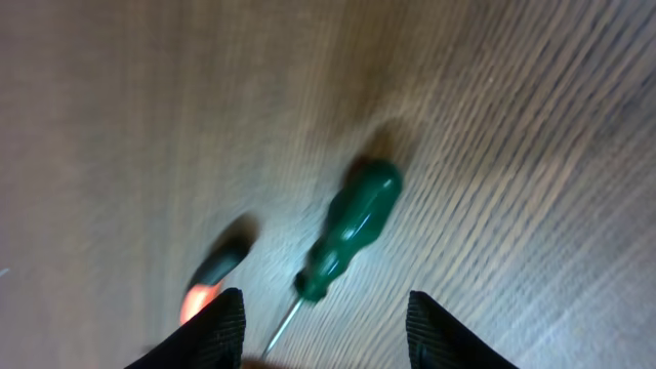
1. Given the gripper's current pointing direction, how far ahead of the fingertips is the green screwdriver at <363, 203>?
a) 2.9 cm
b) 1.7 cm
a
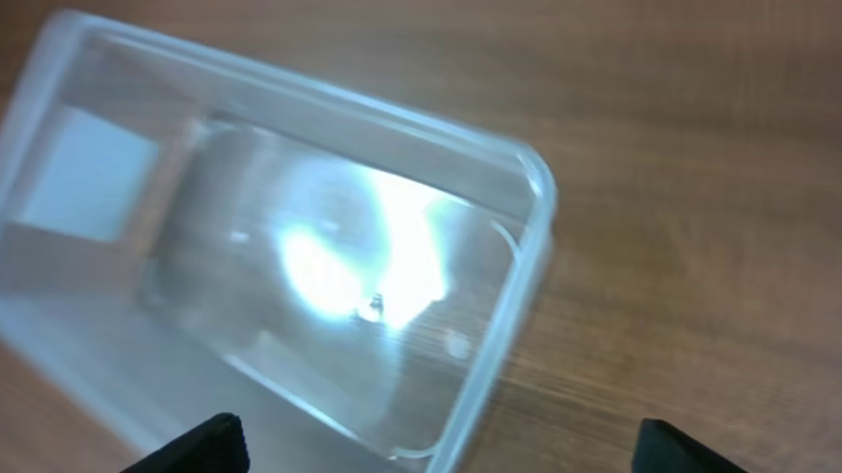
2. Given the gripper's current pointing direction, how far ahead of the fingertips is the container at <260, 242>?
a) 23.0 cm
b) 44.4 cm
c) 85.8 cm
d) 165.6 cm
a
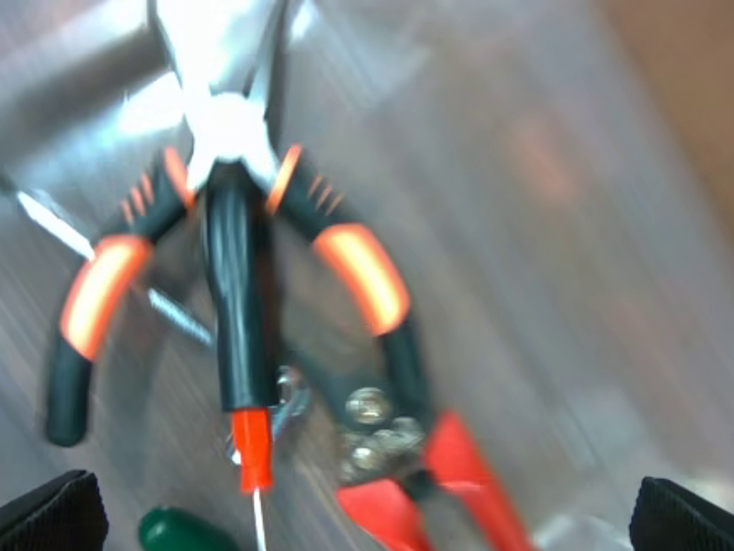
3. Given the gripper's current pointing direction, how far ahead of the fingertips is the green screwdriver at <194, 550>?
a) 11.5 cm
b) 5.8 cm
b
